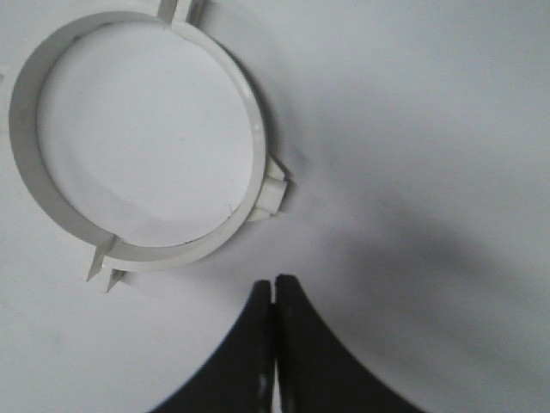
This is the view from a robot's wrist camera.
As far as I can tell, the spot at pixel <474, 268> is 0.218 meters from the camera.
The real-world distance between the spot at pixel <267, 348> and the spot at pixel <408, 327> is approximately 0.165 meters.
From the viewpoint of this photo, the spot at pixel <206, 208> is 0.218 meters away.
Measured point to point, the spot at pixel <244, 15> and the spot at pixel <206, 208> are 0.095 meters apart.
Between the spot at pixel <526, 397> and the spot at pixel <267, 348>, the one that lies farther from the camera is the spot at pixel <526, 397>.
The direct distance between the spot at pixel <474, 268> and the spot at pixel <291, 128> works out to 0.118 meters.
From the lens, the spot at pixel <408, 327> is about 0.226 meters away.
